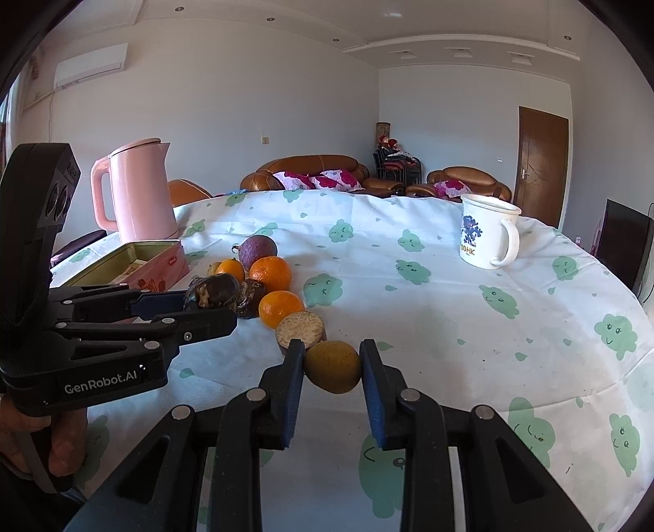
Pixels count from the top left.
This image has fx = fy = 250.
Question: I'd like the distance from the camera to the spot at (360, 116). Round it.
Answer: approx. 12 feet

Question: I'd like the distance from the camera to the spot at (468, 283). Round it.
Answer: approx. 1 foot

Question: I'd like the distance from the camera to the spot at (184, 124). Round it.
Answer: approx. 6 feet

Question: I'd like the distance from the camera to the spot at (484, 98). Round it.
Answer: approx. 9 feet

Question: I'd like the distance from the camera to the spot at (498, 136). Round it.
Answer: approx. 9 feet

